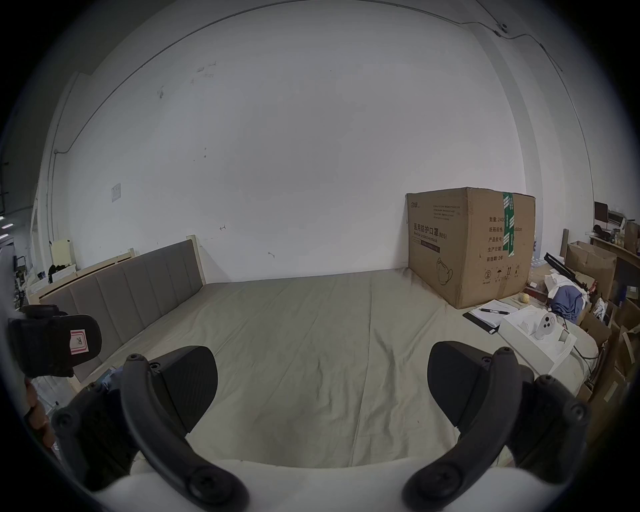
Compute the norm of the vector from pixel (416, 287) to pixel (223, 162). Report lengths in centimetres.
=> 143.4
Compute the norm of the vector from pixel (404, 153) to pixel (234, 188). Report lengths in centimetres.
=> 115.0
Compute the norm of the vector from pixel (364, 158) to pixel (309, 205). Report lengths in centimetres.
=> 46.3
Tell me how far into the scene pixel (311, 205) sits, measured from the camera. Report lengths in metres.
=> 1.162
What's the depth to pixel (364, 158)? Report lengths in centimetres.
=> 107.0
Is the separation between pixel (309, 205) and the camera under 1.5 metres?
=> Yep
